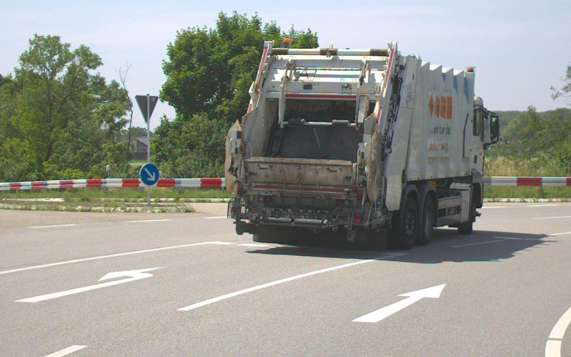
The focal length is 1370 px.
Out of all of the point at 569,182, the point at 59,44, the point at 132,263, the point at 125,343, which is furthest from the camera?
the point at 59,44

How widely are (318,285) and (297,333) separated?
15.5 feet

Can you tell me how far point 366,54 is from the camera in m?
23.3

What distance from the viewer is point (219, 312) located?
14.0 meters

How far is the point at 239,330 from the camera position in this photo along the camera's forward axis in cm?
1257

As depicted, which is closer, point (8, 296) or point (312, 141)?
point (8, 296)

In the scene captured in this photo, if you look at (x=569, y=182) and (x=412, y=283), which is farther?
(x=569, y=182)

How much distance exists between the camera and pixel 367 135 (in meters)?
23.5

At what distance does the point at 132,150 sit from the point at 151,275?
50.4 meters

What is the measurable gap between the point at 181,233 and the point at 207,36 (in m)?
41.0

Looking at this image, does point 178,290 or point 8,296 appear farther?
point 178,290

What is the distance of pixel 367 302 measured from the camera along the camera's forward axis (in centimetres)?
1538

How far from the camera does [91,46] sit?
2990 inches

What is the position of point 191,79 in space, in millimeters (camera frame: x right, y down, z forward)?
(-4484, -4658, 65015)

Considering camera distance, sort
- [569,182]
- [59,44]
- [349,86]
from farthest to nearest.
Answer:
[59,44]
[569,182]
[349,86]

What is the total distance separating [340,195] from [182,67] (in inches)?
1782

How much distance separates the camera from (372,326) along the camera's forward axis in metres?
13.2

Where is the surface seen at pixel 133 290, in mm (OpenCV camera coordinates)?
(-1782, 1298, 16013)

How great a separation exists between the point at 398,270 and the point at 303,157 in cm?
430

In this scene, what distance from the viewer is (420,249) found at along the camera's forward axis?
24.3m

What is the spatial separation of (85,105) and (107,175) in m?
10.5

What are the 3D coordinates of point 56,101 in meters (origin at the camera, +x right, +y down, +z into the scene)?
(-12.90, -4.30, 77.17)

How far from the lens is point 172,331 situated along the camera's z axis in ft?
40.6
